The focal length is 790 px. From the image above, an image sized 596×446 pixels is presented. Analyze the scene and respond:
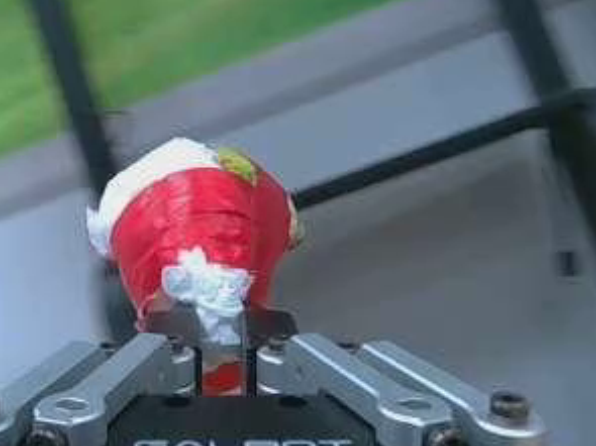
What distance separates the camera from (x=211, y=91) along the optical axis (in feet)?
3.426

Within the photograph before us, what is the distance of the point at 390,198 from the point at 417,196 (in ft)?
0.108

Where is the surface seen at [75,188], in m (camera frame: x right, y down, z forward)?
(-0.306, -0.047, 1.062)

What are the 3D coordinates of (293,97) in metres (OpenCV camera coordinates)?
(-0.007, -0.165, 1.038)

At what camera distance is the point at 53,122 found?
1.060 meters

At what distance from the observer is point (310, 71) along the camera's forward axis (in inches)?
40.72

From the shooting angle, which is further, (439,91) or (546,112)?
(439,91)

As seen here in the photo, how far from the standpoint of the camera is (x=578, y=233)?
1.025 meters

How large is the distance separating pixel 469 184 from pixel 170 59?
41.9 cm

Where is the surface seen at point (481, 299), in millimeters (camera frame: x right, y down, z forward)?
(224, 92, 1040)

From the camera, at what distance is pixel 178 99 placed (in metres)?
1.048

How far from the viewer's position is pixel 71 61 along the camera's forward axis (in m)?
0.913

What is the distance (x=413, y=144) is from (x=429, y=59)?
0.110 meters

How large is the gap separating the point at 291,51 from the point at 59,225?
398mm

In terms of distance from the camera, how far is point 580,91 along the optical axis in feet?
2.468

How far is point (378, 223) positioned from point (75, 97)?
414 mm

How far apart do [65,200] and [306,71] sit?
1.226ft

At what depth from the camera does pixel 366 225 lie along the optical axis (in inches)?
41.03

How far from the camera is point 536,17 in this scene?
0.894 metres
